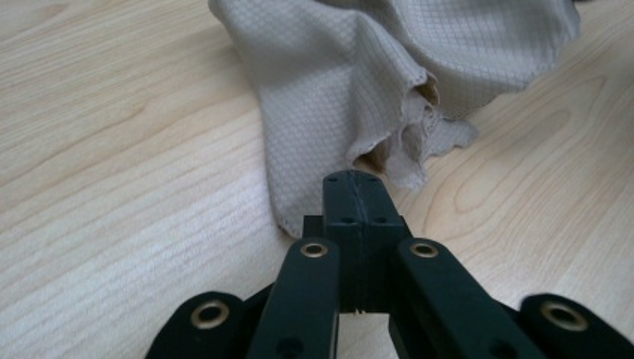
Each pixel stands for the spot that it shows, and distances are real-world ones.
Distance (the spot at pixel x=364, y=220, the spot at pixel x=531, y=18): 107 mm
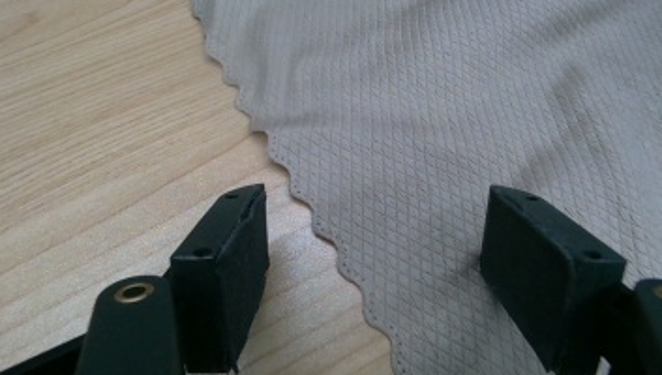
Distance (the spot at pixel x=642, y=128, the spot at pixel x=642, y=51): 39 mm
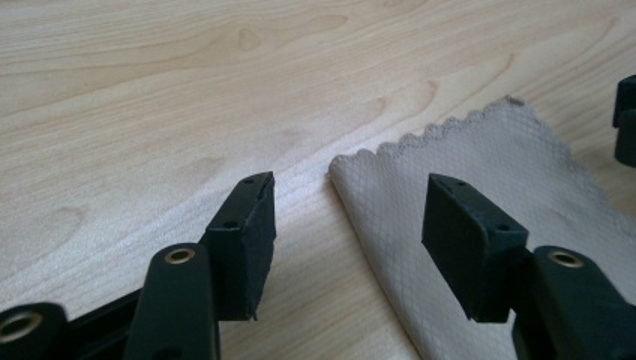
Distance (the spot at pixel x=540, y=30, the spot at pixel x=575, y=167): 103 mm
